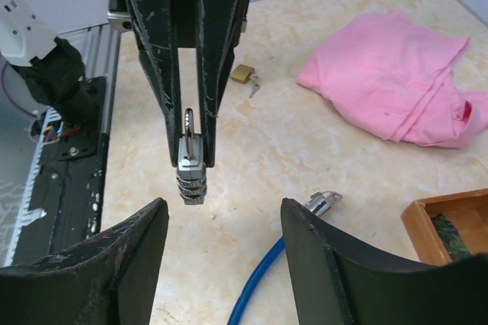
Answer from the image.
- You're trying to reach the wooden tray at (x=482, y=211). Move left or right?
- The answer is right.
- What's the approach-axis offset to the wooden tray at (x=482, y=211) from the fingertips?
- Around 9.7 cm forward.
